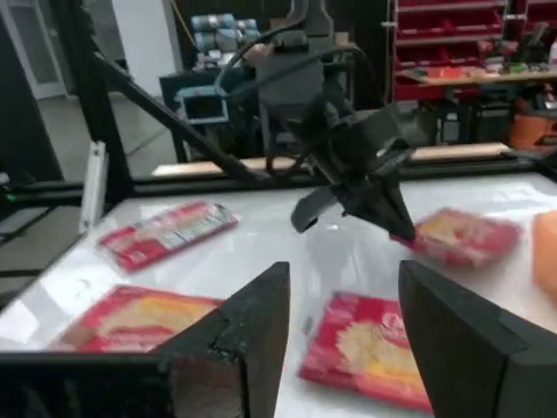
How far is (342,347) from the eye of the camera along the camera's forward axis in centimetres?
29.4

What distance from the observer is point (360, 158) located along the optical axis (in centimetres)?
37.2

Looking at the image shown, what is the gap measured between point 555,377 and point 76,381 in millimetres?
55

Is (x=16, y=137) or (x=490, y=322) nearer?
(x=490, y=322)

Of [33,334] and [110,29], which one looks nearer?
[33,334]

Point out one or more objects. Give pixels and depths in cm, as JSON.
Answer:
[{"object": "bag", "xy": [461, 237], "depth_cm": 42.0}]

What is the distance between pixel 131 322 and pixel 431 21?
4.241 m

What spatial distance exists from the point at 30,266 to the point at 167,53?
339.4cm

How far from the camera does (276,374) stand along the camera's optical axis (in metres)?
0.084

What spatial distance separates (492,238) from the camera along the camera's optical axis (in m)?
0.407

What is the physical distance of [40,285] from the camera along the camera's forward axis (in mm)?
438

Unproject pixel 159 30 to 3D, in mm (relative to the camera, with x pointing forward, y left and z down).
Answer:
(4691, 1443, -2178)

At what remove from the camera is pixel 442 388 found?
0.076 metres

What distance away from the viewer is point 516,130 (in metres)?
2.683

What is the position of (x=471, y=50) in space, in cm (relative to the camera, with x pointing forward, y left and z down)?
(334.1, -180.0, -147.7)

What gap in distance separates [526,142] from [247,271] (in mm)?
2997

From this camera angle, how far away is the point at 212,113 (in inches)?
102.44

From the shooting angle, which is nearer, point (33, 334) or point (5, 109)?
point (33, 334)
